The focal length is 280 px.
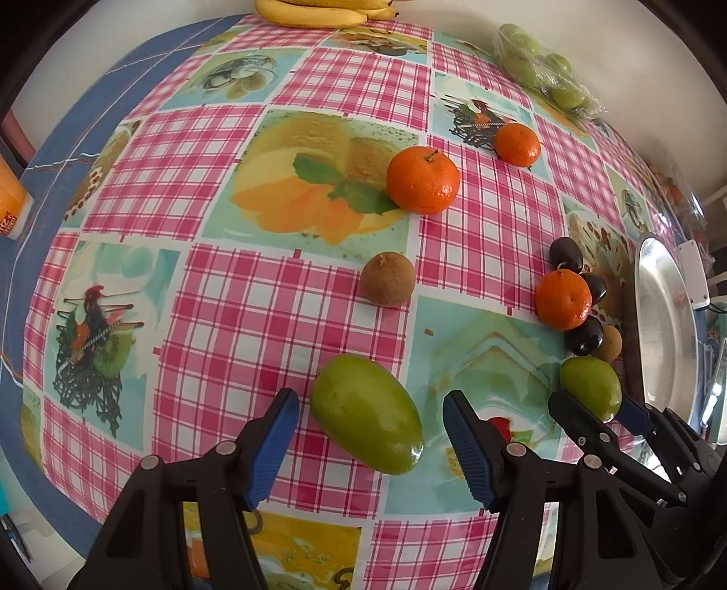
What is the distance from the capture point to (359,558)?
10.5 cm

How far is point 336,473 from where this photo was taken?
0.382ft

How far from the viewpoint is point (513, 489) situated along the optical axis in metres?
0.06

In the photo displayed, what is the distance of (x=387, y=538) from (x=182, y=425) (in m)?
0.12

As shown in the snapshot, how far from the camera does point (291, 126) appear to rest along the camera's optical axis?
0.499ft

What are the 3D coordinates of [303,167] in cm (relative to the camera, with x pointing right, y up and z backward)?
(-3.9, 9.2, -14.7)

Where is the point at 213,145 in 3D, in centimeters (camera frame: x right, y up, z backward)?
(-10.6, 11.9, -14.2)

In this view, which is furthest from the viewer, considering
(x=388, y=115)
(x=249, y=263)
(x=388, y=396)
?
(x=388, y=115)

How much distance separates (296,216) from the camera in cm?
14.0

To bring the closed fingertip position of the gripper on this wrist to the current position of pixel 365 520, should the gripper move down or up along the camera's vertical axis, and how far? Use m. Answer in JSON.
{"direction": "down", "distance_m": 0.064}

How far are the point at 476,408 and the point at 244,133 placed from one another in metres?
0.23

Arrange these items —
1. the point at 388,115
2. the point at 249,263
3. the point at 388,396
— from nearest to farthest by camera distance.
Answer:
the point at 388,396 → the point at 249,263 → the point at 388,115

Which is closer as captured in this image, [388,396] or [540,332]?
[388,396]

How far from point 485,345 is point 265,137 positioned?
189mm

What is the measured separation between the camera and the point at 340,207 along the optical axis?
14.5 centimetres

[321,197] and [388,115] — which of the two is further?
[388,115]

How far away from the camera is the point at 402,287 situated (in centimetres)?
12.1

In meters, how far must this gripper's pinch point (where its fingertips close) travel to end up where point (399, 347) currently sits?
0.03

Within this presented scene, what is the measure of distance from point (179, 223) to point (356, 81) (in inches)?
7.22

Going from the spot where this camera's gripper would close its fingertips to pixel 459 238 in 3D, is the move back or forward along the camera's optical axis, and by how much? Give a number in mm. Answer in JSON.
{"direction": "forward", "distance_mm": 22}

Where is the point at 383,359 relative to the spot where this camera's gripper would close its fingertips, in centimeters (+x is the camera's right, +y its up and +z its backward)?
(0.7, 1.6, -0.1)

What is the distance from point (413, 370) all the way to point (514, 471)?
0.247 feet

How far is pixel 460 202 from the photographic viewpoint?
16.0 cm

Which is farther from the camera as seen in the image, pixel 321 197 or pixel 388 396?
pixel 321 197

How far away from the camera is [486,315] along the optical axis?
14.5 centimetres

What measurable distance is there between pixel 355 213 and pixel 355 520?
0.16 meters

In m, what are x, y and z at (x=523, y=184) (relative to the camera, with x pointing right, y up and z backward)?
(0.120, 0.106, -0.174)
